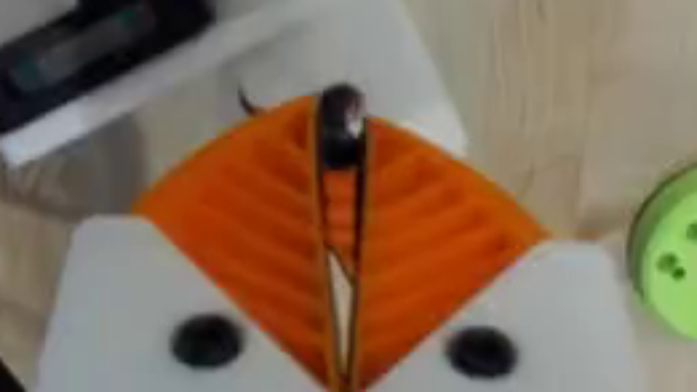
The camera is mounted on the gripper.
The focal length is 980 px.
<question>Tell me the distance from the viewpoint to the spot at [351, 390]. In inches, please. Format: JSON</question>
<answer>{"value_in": 6}</answer>
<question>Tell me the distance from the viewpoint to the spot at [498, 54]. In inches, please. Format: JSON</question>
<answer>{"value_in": 16}</answer>
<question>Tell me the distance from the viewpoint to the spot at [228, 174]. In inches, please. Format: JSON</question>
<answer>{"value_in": 7}</answer>
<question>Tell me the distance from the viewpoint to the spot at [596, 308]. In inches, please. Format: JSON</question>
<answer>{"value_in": 6}</answer>
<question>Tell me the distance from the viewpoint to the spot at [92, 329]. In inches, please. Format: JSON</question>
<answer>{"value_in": 6}</answer>
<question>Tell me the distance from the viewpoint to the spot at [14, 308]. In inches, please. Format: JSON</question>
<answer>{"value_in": 17}</answer>
